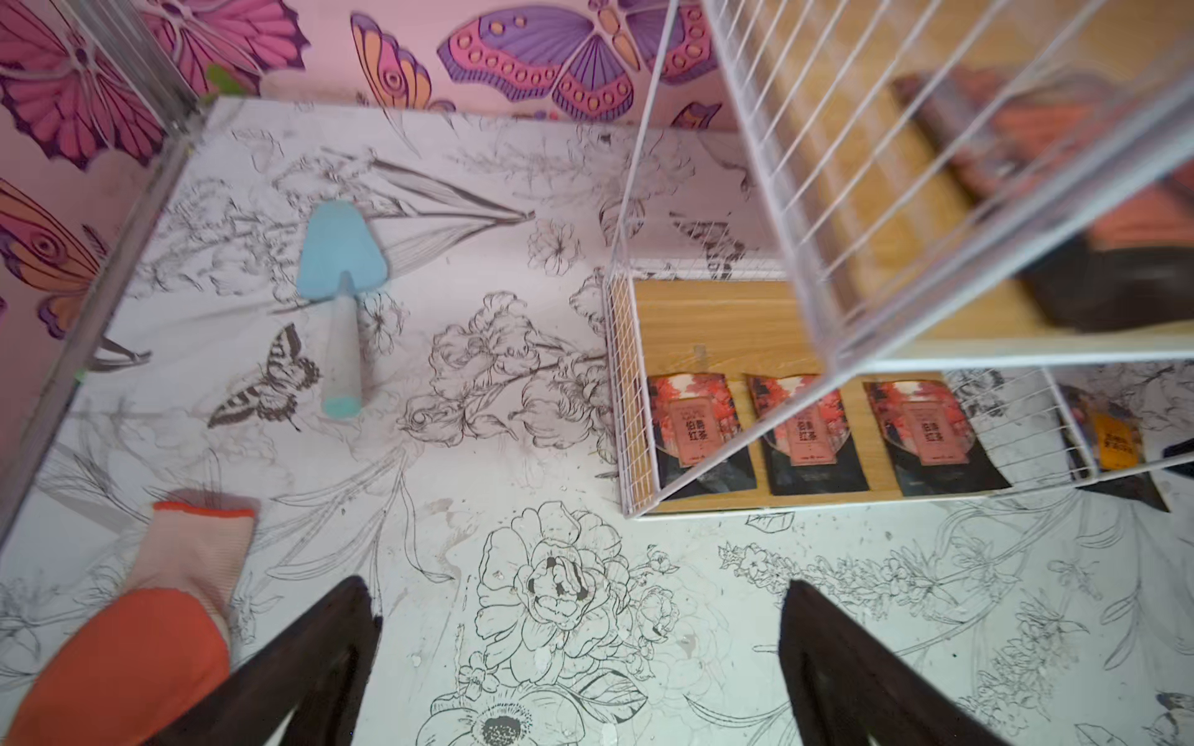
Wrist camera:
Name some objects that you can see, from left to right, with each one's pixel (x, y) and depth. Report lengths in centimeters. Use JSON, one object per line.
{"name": "orange glove", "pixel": [161, 647], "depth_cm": 24.9}
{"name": "light blue spatula", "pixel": [341, 259], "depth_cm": 36.7}
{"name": "white wire rack", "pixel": [1023, 419], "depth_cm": 37.6}

